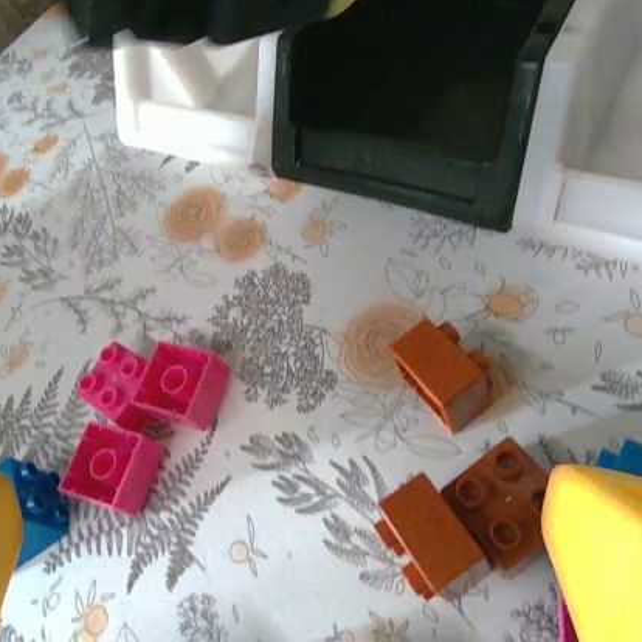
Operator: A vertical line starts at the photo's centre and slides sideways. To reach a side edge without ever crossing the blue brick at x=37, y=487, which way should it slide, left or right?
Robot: right
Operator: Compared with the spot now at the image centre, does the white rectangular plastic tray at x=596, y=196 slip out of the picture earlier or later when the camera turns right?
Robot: later
